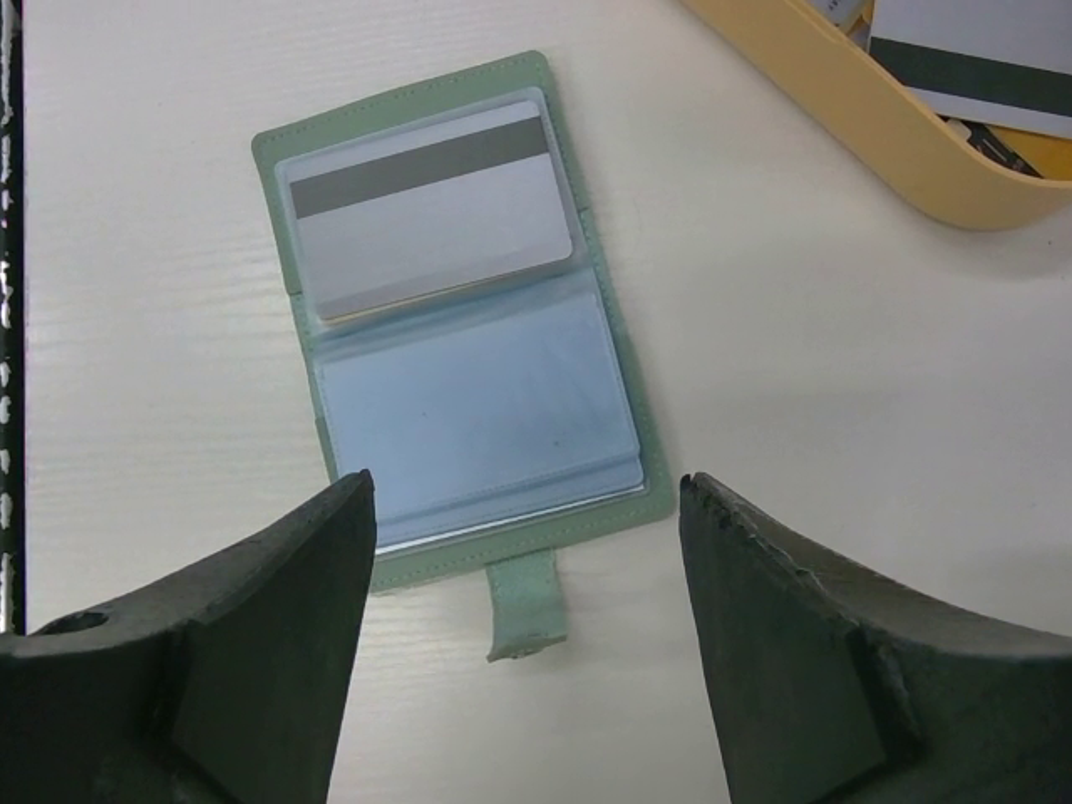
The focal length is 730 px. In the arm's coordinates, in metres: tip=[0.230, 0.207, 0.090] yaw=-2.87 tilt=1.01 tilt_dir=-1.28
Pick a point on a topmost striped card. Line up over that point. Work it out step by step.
Topmost striped card: pixel (1025, 62)
Going straight down, the gripper lands at: (534, 488)
Error right in the picture ≈ 0.147 m
Error up in the picture ≈ 0.126 m
Picture right, in the arm's axes = (cos(yaw), sin(yaw)) = (cos(-2.87), sin(-2.87)) = (-0.963, -0.268)
Picture up, in the arm's axes = (-sin(yaw), cos(yaw)) = (0.268, -0.963)
Move = error right × picture right + error up × picture up = 0.147 × (-0.963, -0.268) + 0.126 × (0.268, -0.963) = (-0.108, -0.161) m
Goal = tip + move = (0.230, 0.207) + (-0.108, -0.161) = (0.122, 0.046) m
Distance to move = √((-0.108)² + (-0.161)²) = 0.194 m
Lined up before moving (within 0.02 m)? 0.194 ≥ 0.02, so no
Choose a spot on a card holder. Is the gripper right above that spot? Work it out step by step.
Card holder: pixel (464, 339)
Going straight down, the gripper lands at: (534, 488)
Error right in the picture ≈ -0.021 m
Error up in the picture ≈ 0.046 m
Picture right, in the arm's axes = (cos(yaw), sin(yaw)) = (cos(-2.87), sin(-2.87)) = (-0.963, -0.268)
Picture up, in the arm's axes = (-sin(yaw), cos(yaw)) = (0.268, -0.963)
Move = error right × picture right + error up × picture up = -0.021 × (-0.963, -0.268) + 0.046 × (0.268, -0.963) = (0.033, -0.039) m
Goal = tip + move = (0.230, 0.207) + (0.033, -0.039) = (0.263, 0.168) m
Distance to move = √(0.033² + (-0.039)²) = 0.051 m
Lined up (within 0.02 m)? 0.051 ≥ 0.02, so no
